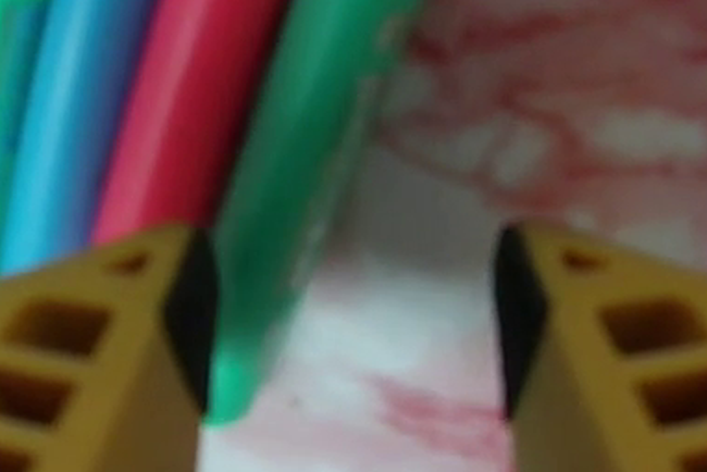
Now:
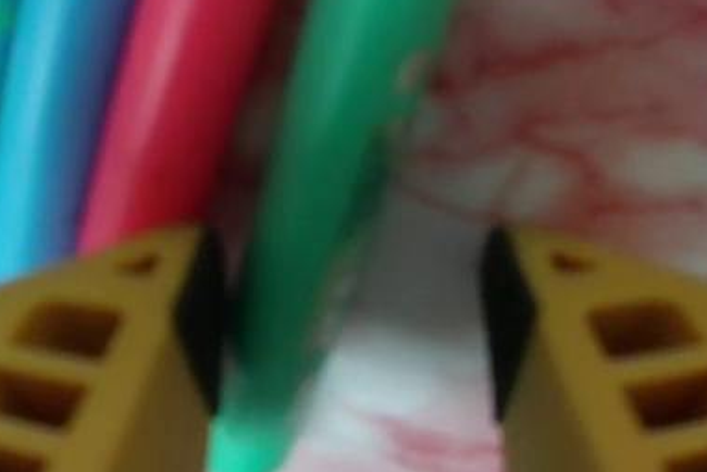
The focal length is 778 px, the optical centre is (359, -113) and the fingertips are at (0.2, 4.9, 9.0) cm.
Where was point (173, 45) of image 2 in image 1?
[197, 17]
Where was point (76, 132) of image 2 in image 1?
[104, 98]
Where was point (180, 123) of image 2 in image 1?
[201, 88]
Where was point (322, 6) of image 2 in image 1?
out of view
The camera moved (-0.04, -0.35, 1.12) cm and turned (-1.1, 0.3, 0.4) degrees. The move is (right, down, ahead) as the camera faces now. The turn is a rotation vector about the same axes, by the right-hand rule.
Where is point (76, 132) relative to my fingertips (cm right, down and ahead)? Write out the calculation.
In image 1: (104, 98)
Lens distortion: too large to triangulate
Depth by eye: about 8.8 cm
Right of the camera: about -3.5 cm
Down from the camera: about 3.1 cm
From the fingertips = (right, down, depth) - fingertips = (-3.5, 3.1, 8.8) - (0.2, 4.9, 9.0) = (-3.7, -1.8, -0.2) cm
Between the fingers? maybe
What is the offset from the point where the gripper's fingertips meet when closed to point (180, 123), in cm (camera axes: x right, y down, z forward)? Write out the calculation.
In image 1: (201, 88)
Lens distortion: too large to triangulate
Depth by eye: about 8.5 cm
Right of the camera: about -2.1 cm
Down from the camera: about 2.7 cm
From the fingertips = (right, down, depth) - fingertips = (-2.1, 2.7, 8.5) - (0.2, 4.9, 9.0) = (-2.3, -2.2, -0.5) cm
Between the fingers? no
